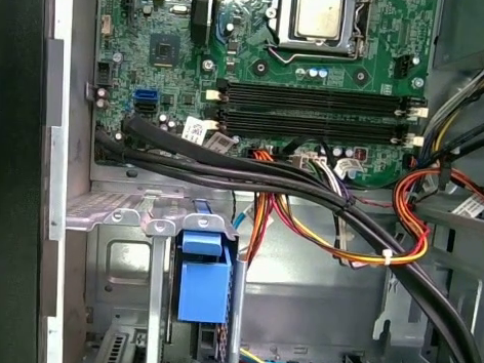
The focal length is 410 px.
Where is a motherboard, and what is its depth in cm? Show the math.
Pixel: (285, 58)
Endpoints: (98, 55), (425, 75)
Size in the image = √((425 − 98)² + (75 − 55)²) = 328 px
True size ≈ 24.6 cm
Distance from the camera = focal length × true size ÷ size in the image = 410 × 24.6 ÷ 328 = 30.8 cm
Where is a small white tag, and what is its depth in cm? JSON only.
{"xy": [194, 131], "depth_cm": 23.6}
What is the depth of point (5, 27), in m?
0.14
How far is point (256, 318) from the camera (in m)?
0.35
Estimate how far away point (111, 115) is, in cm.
30.2
